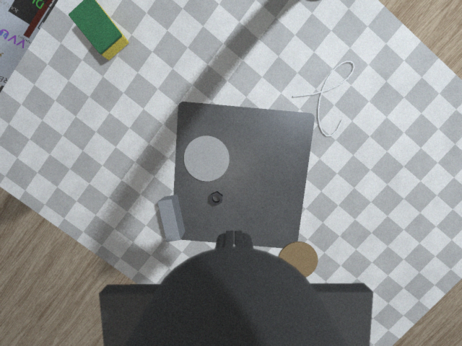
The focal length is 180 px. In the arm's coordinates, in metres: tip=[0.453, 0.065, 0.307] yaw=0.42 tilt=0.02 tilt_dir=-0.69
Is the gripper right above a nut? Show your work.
Nut: at (216, 202)
Where the gripper would land: (232, 182)
Offset right in the picture ≈ -0.036 m
Offset up in the picture ≈ -0.042 m
Picture right, in the arm's axes = (cos(yaw), sin(yaw)) = (cos(0.42), sin(0.42)) = (0.913, 0.408)
Picture up, in the arm's axes = (-sin(yaw), cos(yaw)) = (-0.408, 0.913)
Move = offset right × picture right + offset up × picture up = -0.036 × (0.913, 0.408) + (-0.042) × (-0.408, 0.913) = (-0.016, -0.053) m
New position = tip + move = (0.453, 0.065) + (-0.016, -0.053) = (0.437, 0.012) m
Distance to move = √((-0.016)² + (-0.053)²) = 0.055 m
Lined up (within 0.02 m)? 0.055 ≥ 0.02, so no
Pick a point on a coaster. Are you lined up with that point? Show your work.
Coaster: at (206, 158)
Where the gripper would land: (232, 182)
Offset right in the picture ≈ -0.053 m
Offset up in the picture ≈ 0.053 m
Picture right, in the arm's axes = (cos(yaw), sin(yaw)) = (cos(0.42), sin(0.42)) = (0.913, 0.408)
Picture up, in the arm's axes = (-sin(yaw), cos(yaw)) = (-0.408, 0.913)
Move = offset right × picture right + offset up × picture up = -0.053 × (0.913, 0.408) + 0.053 × (-0.408, 0.913) = (-0.070, 0.027) m
New position = tip + move = (0.453, 0.065) + (-0.070, 0.027) = (0.383, 0.092) m
Distance to move = √((-0.070)² + 0.027²) = 0.075 m
Lined up (within 0.02 m)? 0.075 ≥ 0.02, so no
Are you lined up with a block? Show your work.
Block: at (171, 218)
Where the gripper would land: (232, 182)
Offset right in the picture ≈ -0.122 m
Offset up in the picture ≈ -0.063 m
Picture right, in the arm's axes = (cos(yaw), sin(yaw)) = (cos(0.42), sin(0.42)) = (0.913, 0.408)
Picture up, in the arm's axes = (-sin(yaw), cos(yaw)) = (-0.408, 0.913)
Move = offset right × picture right + offset up × picture up = -0.122 × (0.913, 0.408) + (-0.063) × (-0.408, 0.913) = (-0.086, -0.107) m
New position = tip + move = (0.453, 0.065) + (-0.086, -0.107) = (0.367, -0.042) m
Distance to move = √((-0.086)² + (-0.107)²) = 0.137 m
Lined up (within 0.02 m)? 0.137 ≥ 0.02, so no
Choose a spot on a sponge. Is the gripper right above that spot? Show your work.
Sponge: at (98, 28)
Where the gripper would land: (232, 182)
Offset right in the picture ≈ -0.241 m
Offset up in the picture ≈ 0.295 m
Picture right, in the arm's axes = (cos(yaw), sin(yaw)) = (cos(0.42), sin(0.42)) = (0.913, 0.408)
Picture up, in the arm's axes = (-sin(yaw), cos(yaw)) = (-0.408, 0.913)
Move = offset right × picture right + offset up × picture up = -0.241 × (0.913, 0.408) + 0.295 × (-0.408, 0.913) = (-0.340, 0.171) m
New position = tip + move = (0.453, 0.065) + (-0.340, 0.171) = (0.113, 0.236) m
Distance to move = √((-0.340)² + 0.171²) = 0.381 m
Lined up (within 0.02 m)? 0.381 ≥ 0.02, so no
